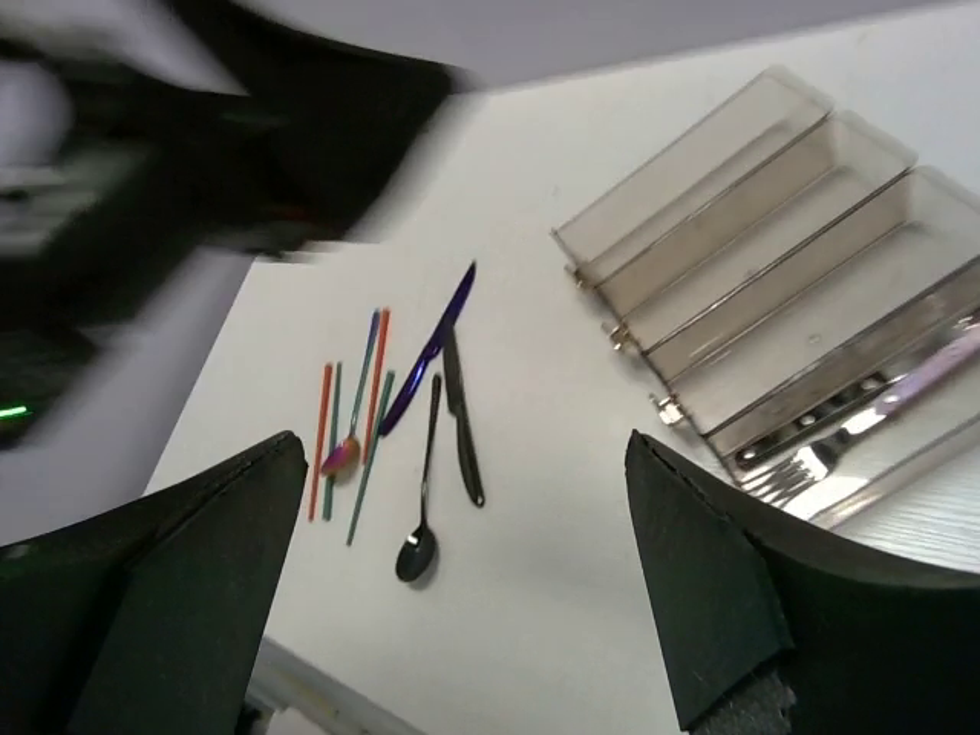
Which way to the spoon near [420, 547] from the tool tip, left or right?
Left.

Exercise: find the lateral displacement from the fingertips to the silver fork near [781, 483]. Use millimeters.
Right 208 millimeters.

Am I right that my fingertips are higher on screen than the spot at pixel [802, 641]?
Yes.

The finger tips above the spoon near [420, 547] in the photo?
Yes.

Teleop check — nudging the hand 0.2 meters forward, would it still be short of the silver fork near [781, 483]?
No.

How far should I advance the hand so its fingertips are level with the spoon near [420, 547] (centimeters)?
13.9 centimeters.

